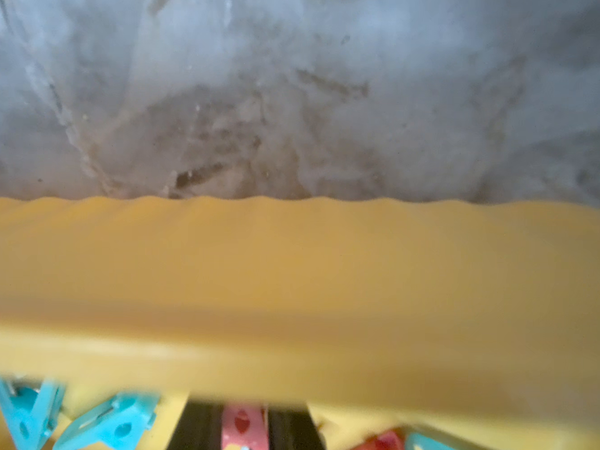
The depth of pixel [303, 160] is 8.5cm.
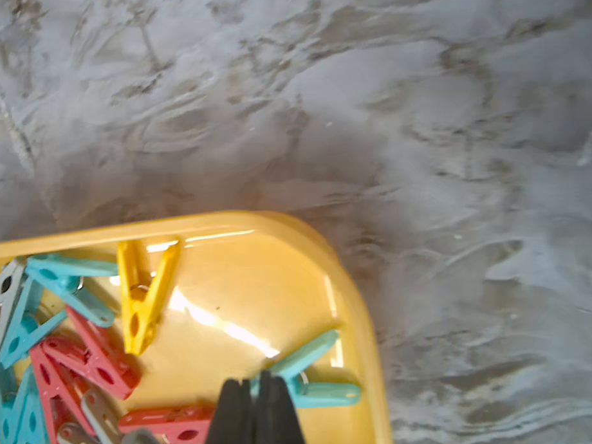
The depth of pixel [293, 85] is 20.7cm.
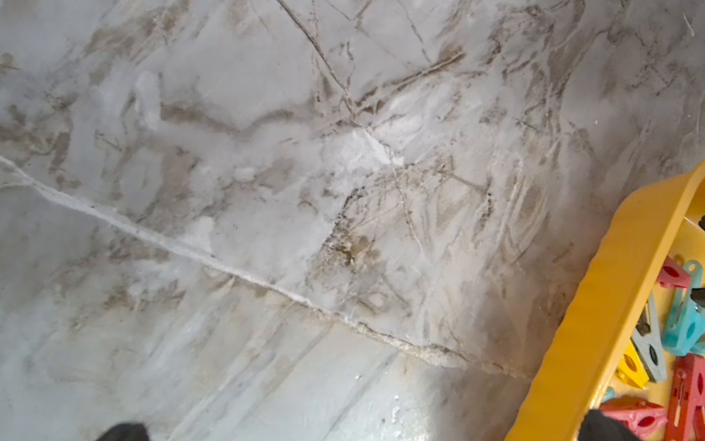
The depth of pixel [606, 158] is 28.8cm.
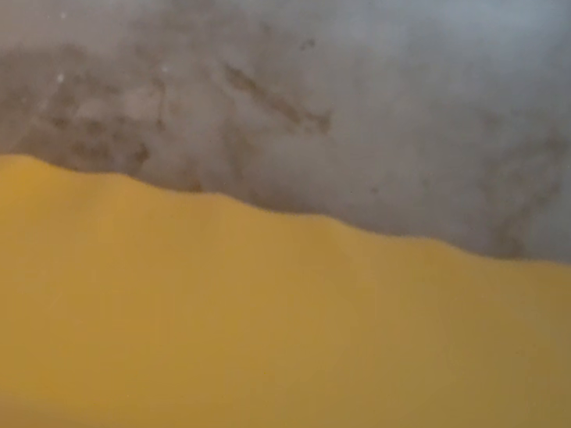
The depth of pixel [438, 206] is 9.5cm.
